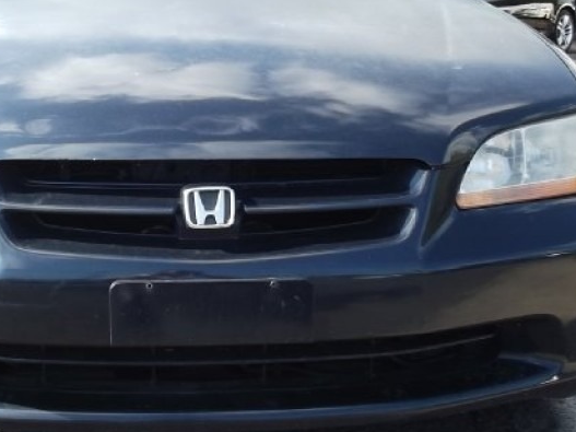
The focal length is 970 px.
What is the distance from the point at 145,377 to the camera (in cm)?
189

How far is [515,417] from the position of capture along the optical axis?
8.58ft

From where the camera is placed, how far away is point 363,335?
1.86m

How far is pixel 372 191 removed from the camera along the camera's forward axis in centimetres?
193

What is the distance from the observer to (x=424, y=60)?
7.23 ft

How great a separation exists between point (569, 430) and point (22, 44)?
1690 mm

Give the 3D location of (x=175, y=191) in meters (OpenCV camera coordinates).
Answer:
(-0.22, -0.05, 1.85)

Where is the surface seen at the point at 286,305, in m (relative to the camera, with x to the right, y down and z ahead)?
(0.00, 0.16, 1.81)

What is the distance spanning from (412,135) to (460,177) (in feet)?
0.42

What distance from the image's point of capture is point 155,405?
1840mm

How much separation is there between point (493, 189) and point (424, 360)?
37 centimetres

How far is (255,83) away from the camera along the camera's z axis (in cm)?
203

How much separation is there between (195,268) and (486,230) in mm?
581

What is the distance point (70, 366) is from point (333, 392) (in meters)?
0.51

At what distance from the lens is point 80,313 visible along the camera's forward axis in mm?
1763

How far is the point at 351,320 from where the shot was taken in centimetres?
184

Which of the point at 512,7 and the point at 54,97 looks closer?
the point at 54,97

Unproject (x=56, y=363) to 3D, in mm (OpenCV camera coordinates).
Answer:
(-443, 283, 1844)

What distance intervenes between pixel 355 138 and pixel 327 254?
0.24 metres

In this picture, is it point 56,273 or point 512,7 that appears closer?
point 56,273

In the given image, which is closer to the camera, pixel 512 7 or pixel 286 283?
pixel 286 283
